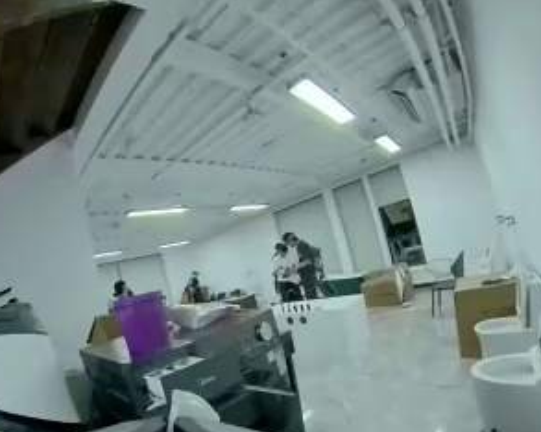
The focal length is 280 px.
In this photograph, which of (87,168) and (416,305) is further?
(416,305)

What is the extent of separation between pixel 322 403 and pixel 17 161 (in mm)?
3128

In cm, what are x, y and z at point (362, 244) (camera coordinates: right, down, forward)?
(163.4, 46.2, 510.0)

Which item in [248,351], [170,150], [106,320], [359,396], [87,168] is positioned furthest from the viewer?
[170,150]

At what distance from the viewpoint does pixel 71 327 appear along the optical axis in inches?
58.43

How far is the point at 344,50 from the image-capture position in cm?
249.9

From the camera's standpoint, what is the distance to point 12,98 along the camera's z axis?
1.096m

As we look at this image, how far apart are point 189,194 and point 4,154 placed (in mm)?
3042

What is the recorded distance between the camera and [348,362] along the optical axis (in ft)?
9.579

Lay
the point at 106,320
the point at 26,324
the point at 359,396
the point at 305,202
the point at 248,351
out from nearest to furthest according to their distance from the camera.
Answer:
the point at 26,324, the point at 248,351, the point at 106,320, the point at 359,396, the point at 305,202

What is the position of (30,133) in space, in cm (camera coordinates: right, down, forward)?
(-167.6, -71.9, 157.9)

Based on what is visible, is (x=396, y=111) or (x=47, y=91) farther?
(x=396, y=111)

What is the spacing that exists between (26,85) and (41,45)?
29.5 centimetres

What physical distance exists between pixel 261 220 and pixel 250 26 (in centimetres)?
357.6

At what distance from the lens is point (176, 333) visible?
0.856 meters

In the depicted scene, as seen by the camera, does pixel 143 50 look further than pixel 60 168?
No

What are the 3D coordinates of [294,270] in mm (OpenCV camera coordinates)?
(396, 842, 4483)

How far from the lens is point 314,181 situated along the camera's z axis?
5.270 m

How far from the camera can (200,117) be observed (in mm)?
2846

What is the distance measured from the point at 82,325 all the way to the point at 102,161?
192.8 centimetres

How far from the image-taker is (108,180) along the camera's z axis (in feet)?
10.403

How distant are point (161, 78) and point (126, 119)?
1.853 ft

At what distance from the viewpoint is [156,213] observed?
4061 mm
